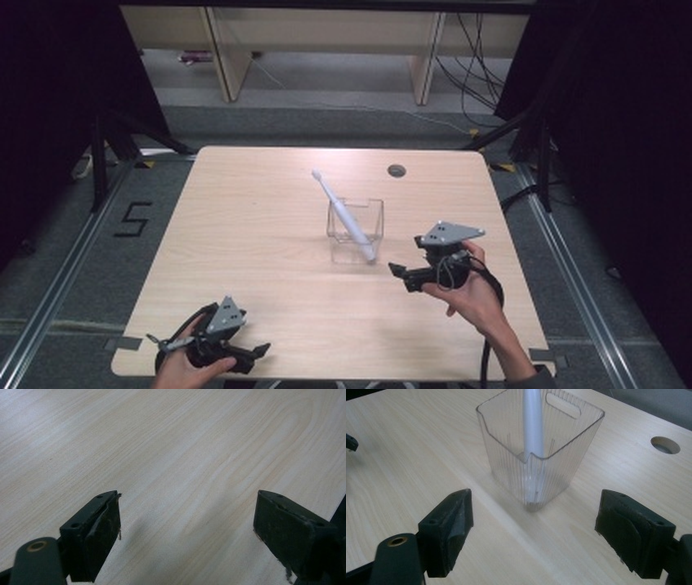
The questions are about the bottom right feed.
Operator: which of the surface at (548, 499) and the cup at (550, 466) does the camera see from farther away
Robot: surface at (548, 499)
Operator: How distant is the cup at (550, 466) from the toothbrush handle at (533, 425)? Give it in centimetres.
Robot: 6.5
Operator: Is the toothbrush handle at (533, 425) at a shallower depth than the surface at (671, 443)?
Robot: yep
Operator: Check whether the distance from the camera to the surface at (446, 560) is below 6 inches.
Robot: yep
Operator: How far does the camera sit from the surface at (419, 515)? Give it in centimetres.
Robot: 23.3
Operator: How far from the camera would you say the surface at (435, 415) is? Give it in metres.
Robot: 0.365
